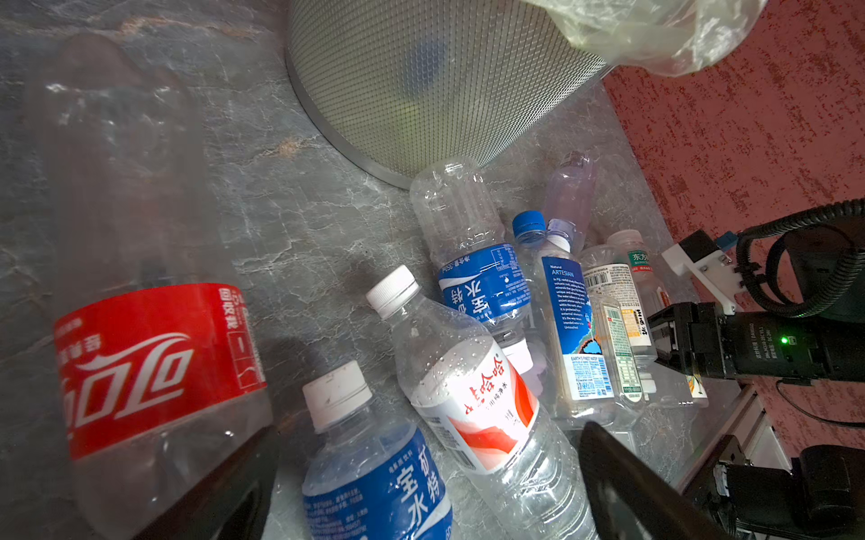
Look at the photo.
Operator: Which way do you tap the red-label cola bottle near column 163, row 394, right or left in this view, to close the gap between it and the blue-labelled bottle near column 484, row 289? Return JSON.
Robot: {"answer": "right"}
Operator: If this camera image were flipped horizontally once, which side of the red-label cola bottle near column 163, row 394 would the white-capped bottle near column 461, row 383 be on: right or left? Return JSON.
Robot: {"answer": "left"}
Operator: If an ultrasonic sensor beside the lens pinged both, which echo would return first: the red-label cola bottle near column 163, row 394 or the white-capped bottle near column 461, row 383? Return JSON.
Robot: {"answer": "the red-label cola bottle"}
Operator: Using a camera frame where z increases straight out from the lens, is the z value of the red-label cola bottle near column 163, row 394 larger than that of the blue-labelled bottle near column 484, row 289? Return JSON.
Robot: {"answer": "no"}
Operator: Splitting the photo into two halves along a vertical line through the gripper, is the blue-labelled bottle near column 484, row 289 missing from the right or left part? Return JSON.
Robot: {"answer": "left"}
